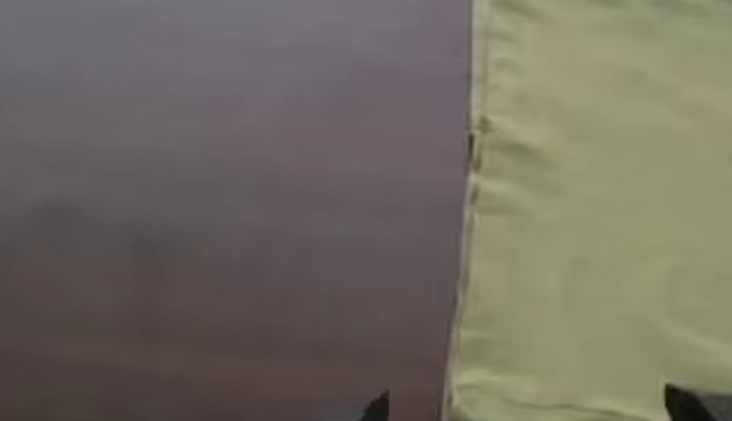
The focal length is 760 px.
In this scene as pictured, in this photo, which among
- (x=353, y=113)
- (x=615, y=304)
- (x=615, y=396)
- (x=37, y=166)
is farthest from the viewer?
(x=353, y=113)

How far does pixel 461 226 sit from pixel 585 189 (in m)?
0.070

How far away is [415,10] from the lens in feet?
1.586

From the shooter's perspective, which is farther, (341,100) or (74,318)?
(341,100)

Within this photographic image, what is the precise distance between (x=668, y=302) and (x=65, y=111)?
10.70 inches

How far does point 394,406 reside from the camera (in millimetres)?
244

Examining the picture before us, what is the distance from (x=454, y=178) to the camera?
1.127 ft

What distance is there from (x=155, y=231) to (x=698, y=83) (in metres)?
0.324

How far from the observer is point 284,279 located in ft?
0.939

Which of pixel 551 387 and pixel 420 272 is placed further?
pixel 420 272

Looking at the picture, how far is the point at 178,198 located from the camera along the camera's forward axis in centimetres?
31.8

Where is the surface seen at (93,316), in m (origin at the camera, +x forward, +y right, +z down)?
(0.267, -0.087, 0.035)

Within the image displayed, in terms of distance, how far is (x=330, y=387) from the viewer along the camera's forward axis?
248 mm

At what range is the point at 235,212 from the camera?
31.4 centimetres

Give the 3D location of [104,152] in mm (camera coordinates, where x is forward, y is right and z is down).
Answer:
(337, -105, -23)

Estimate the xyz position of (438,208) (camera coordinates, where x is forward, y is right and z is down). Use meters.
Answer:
(0.326, 0.032, -0.001)

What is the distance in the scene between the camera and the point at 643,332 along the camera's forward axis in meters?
0.276

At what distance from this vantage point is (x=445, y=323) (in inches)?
10.76

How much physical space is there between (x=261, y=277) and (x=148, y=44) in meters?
0.183

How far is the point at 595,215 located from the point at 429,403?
0.436 ft

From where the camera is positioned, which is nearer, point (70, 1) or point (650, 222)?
point (650, 222)

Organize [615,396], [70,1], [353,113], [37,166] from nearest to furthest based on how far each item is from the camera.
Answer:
[615,396], [37,166], [353,113], [70,1]

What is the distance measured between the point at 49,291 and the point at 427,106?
19.6 centimetres
